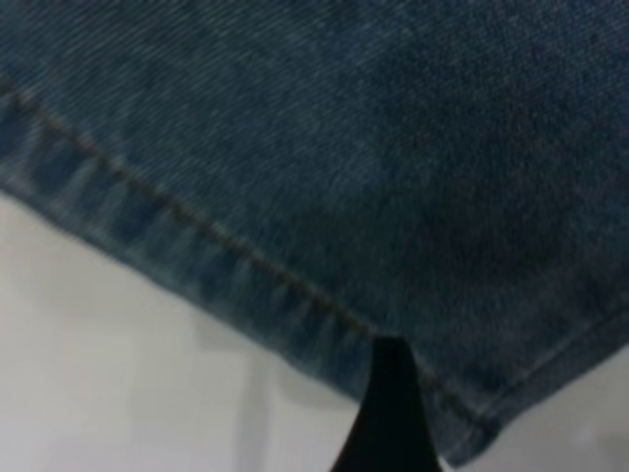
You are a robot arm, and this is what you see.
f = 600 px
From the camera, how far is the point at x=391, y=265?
~13.1 centimeters
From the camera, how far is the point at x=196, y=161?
~12.6 centimeters
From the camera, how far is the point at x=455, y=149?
~12.0 centimeters
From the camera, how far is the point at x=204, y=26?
~11.7 centimeters
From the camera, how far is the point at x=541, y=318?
~13.1 centimeters
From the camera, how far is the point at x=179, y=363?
~14.4 centimeters
